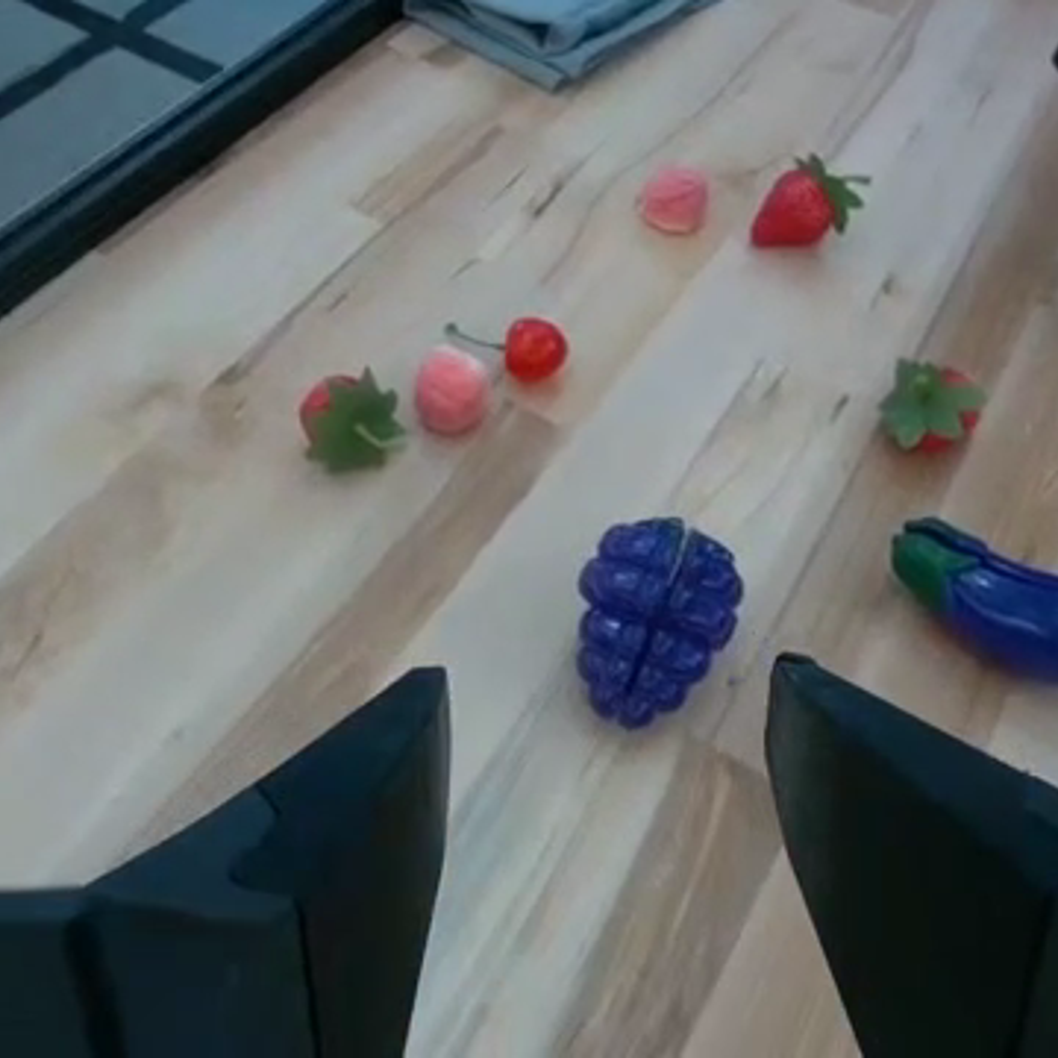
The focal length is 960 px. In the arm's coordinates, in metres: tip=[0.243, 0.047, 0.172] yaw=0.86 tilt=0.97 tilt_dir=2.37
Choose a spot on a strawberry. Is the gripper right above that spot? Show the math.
Strawberry: pixel (809, 204)
Where the gripper would land: (502, 999)
Gap right in the picture ~ 0.126 m
Gap up in the picture ~ 0.307 m
Picture right, in the arm's axes = (cos(yaw), sin(yaw)) = (cos(0.86), sin(0.86)) = (0.652, 0.758)
Picture up, in the arm's axes = (-sin(yaw), cos(yaw)) = (-0.758, 0.652)
Move = gap right * picture right + gap up * picture up = 0.126 * (0.652, 0.758) + 0.307 * (-0.758, 0.652) = (-0.151, 0.296) m
New position = tip + move = (0.243, 0.047) + (-0.151, 0.296) = (0.092, 0.343) m
Length of the move = sqrt((-0.151)**2 + 0.296**2) = 0.332 m
Lined up (within 0.02 m)? 0.332 >= 0.02, so no
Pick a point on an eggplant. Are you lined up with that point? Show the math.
Eggplant: pixel (1024, 615)
Where the gripper would land: (502, 999)
Gap right in the picture ~ 0.160 m
Gap up in the picture ~ 0.105 m
Picture right, in the arm's axes = (cos(yaw), sin(yaw)) = (cos(0.86), sin(0.86)) = (0.652, 0.758)
Picture up, in the arm's axes = (-sin(yaw), cos(yaw)) = (-0.758, 0.652)
Move = gap right * picture right + gap up * picture up = 0.160 * (0.652, 0.758) + 0.105 * (-0.758, 0.652) = (0.025, 0.190) m
New position = tip + move = (0.243, 0.047) + (0.025, 0.190) = (0.268, 0.237) m
Length of the move = sqrt(0.025**2 + 0.190**2) = 0.192 m
Lined up (within 0.02 m)? 0.192 >= 0.02, so no
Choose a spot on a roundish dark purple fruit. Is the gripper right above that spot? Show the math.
Roundish dark purple fruit: pixel (659, 583)
Where the gripper would land: (502, 999)
Gap right in the picture ~ 0.042 m
Gap up in the picture ~ 0.105 m
Picture right, in the arm's axes = (cos(yaw), sin(yaw)) = (cos(0.86), sin(0.86)) = (0.652, 0.758)
Picture up, in the arm's axes = (-sin(yaw), cos(yaw)) = (-0.758, 0.652)
Move = gap right * picture right + gap up * picture up = 0.042 * (0.652, 0.758) + 0.105 * (-0.758, 0.652) = (-0.052, 0.100) m
New position = tip + move = (0.243, 0.047) + (-0.052, 0.100) = (0.191, 0.147) m
Length of the move = sqrt((-0.052)**2 + 0.100**2) = 0.113 m
Lined up (within 0.02 m)? 0.113 >= 0.02, so no
